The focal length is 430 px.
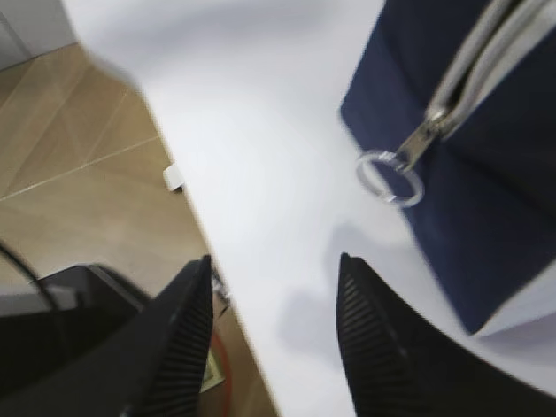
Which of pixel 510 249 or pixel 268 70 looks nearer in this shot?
pixel 510 249

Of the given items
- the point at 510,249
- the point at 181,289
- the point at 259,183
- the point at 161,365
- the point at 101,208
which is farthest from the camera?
the point at 101,208

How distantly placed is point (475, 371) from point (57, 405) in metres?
0.061

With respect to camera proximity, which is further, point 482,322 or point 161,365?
point 482,322

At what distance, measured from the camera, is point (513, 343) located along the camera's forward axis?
0.215 m

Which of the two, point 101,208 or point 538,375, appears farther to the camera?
point 101,208

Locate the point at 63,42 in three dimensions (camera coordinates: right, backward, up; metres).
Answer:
(-0.612, -1.234, 0.475)

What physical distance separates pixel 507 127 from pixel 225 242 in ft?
0.490

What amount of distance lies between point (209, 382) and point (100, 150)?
61.7cm

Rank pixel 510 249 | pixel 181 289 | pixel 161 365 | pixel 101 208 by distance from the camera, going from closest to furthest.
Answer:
pixel 161 365 < pixel 181 289 < pixel 510 249 < pixel 101 208

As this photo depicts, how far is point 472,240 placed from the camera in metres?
0.162

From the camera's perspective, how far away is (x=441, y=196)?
166 millimetres

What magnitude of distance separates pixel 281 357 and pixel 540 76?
0.162 m

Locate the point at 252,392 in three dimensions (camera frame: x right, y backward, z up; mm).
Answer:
(-50, -877, -363)

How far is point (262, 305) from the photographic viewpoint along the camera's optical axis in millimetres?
222

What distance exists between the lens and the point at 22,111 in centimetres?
114.5

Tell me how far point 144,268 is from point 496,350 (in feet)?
2.835

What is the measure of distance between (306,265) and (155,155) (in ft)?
3.036

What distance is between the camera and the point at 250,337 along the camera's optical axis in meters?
0.216

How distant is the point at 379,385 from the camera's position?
84 mm

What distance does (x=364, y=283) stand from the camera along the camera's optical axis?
0.100 meters

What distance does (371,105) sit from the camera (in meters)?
0.190

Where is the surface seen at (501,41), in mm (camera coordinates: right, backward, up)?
(56, -108, 42)
